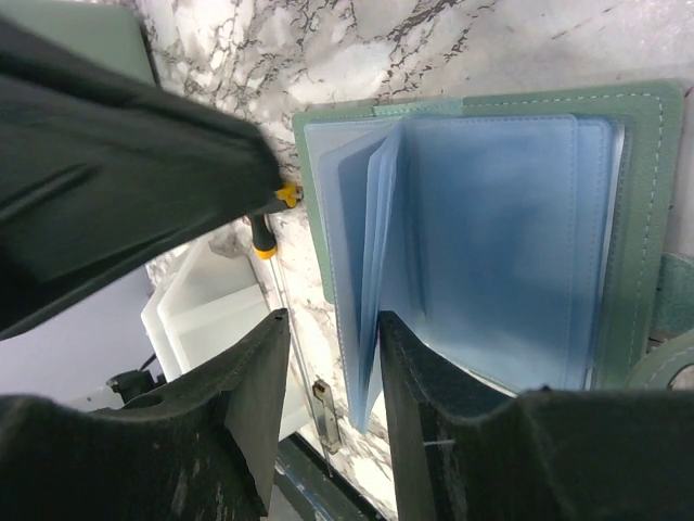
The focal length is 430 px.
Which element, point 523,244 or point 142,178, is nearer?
point 142,178

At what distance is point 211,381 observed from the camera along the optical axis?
0.09 m

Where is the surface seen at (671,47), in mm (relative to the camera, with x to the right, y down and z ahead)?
(72, -48, 94)

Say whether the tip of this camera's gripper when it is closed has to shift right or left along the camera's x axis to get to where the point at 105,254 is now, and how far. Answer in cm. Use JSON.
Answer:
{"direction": "left", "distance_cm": 5.1}

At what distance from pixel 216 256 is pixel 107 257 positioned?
234mm

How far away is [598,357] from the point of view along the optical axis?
0.13 meters

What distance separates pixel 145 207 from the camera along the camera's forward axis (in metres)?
0.09

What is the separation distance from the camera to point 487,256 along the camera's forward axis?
147 mm

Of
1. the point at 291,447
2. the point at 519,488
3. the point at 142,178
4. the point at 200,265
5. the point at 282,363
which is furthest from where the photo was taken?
the point at 291,447

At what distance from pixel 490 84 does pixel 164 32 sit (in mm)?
297

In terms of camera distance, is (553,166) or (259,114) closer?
(553,166)

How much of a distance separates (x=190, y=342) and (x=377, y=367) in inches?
7.31

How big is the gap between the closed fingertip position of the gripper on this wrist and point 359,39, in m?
0.11

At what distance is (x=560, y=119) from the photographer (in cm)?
11.6

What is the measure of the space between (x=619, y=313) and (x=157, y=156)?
0.420ft

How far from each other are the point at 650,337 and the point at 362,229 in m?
0.09

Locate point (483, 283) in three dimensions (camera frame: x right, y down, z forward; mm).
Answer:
(48, 7, 153)

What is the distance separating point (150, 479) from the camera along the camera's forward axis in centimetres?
5.3

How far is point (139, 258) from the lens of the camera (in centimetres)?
9.8

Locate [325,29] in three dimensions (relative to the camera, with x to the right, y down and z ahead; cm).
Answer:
(-1.1, -10.0, 18.1)

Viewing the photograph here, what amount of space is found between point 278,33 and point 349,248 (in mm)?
134

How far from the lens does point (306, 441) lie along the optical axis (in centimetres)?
39.4

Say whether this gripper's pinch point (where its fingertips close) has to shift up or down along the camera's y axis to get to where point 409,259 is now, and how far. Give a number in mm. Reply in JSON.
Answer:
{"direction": "up", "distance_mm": 21}

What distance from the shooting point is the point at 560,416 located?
0.03 m

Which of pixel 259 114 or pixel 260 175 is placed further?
pixel 259 114

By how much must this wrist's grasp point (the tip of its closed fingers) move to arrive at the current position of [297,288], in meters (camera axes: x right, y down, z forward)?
(-0.030, -0.003, 0.142)

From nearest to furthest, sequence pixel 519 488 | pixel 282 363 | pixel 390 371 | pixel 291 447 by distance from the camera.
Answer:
pixel 519 488 → pixel 390 371 → pixel 282 363 → pixel 291 447
